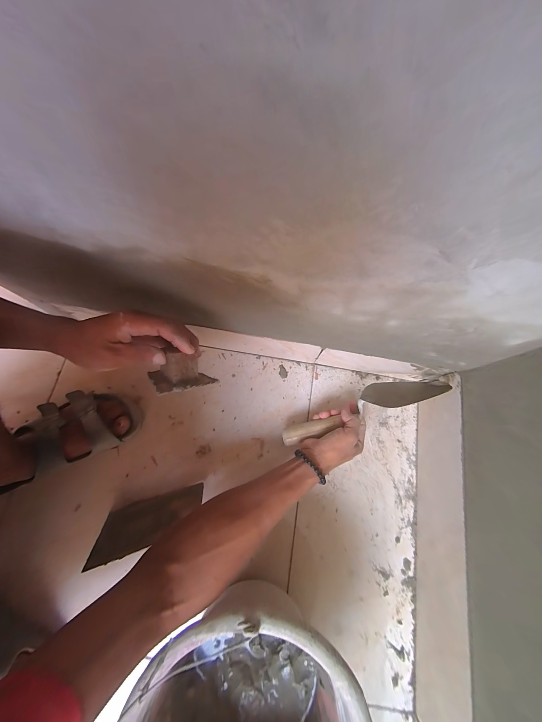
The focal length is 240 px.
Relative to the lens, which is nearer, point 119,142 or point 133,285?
point 119,142

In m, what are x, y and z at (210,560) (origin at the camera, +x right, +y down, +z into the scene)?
(-0.068, 0.225, 0.270)

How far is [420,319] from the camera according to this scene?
0.262m

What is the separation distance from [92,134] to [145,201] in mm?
41

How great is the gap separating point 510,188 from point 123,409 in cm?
54.1

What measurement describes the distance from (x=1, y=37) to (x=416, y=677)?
2.435 feet

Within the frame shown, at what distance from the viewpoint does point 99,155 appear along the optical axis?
0.490ft

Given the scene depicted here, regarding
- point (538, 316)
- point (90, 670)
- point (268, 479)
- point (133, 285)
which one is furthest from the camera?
point (268, 479)

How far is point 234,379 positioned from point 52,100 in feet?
1.292

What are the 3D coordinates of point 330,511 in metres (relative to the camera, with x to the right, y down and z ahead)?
(0.103, 0.259, 0.411)

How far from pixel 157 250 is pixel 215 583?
1.167ft

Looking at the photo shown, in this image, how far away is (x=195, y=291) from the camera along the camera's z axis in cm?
29.0

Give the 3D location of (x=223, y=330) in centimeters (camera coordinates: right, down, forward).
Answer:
(-8.0, -5.1, 40.3)

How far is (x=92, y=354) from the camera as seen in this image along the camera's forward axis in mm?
247

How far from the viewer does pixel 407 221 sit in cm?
15.5

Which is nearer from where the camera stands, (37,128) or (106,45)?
(106,45)

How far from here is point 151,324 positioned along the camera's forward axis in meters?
0.253

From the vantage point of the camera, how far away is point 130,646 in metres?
0.209

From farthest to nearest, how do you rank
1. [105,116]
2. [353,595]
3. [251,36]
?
[353,595] > [105,116] > [251,36]

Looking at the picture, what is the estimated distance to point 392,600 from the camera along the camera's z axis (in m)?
0.378

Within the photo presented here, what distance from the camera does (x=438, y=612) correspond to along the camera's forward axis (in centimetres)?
34.7

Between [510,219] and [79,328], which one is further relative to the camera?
[79,328]

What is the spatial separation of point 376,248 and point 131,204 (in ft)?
0.616
